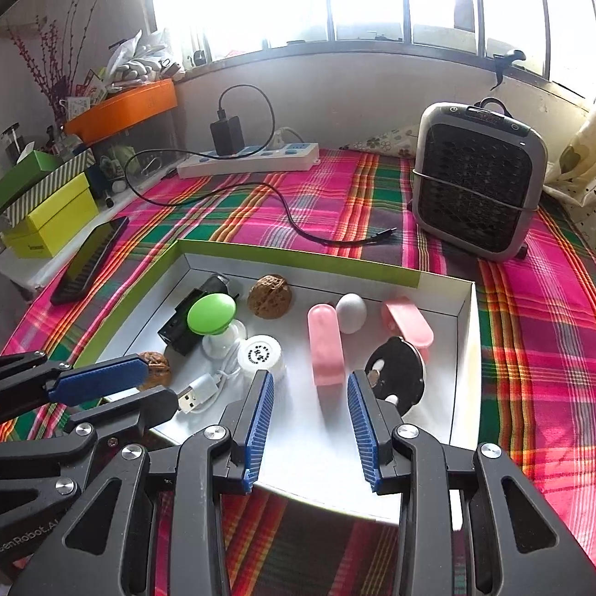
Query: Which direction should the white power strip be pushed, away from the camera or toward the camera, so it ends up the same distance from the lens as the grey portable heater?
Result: toward the camera
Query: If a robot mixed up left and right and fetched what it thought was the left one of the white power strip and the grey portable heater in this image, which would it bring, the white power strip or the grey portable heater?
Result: the grey portable heater
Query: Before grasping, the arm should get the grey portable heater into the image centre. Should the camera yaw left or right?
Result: right
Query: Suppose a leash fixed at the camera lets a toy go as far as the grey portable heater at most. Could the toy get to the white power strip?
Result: no
